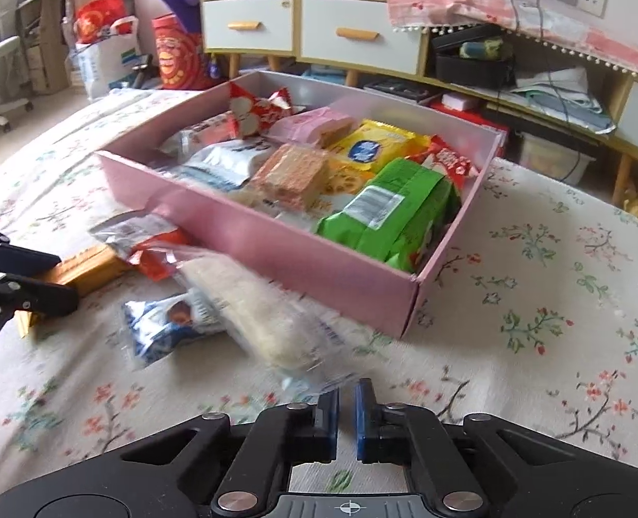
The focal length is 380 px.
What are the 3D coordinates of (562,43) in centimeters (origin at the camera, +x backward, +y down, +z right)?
(-67.6, -53.8, 56.0)

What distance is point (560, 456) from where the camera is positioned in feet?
0.194

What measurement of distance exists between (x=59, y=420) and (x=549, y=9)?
1245 millimetres

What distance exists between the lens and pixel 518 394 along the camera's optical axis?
0.527 ft

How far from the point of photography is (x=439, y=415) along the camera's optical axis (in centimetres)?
15.6

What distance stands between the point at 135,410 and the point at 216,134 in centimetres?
22.2

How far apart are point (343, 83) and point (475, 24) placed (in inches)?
17.55

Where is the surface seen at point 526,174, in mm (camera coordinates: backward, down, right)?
(-313, -82, 188)

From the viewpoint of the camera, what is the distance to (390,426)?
88 millimetres

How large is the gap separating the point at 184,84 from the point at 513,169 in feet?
4.670

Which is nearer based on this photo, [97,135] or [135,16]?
[97,135]

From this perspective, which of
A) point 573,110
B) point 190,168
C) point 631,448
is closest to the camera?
point 631,448

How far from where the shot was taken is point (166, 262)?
7.31 inches

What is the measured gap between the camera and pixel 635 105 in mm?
647

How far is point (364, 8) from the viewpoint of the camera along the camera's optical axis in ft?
2.855

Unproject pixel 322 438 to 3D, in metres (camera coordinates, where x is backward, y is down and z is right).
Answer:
(-0.083, 0.042, 0.000)

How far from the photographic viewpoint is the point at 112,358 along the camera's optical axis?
0.578 feet

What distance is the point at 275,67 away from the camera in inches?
45.34

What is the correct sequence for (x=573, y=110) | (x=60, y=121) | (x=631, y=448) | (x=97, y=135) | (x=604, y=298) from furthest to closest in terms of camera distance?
(x=60, y=121) > (x=573, y=110) > (x=97, y=135) > (x=604, y=298) > (x=631, y=448)

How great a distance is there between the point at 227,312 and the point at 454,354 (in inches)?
4.39

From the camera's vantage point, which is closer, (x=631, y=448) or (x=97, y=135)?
(x=631, y=448)

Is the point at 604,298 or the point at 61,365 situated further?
the point at 604,298

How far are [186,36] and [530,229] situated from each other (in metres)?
1.470
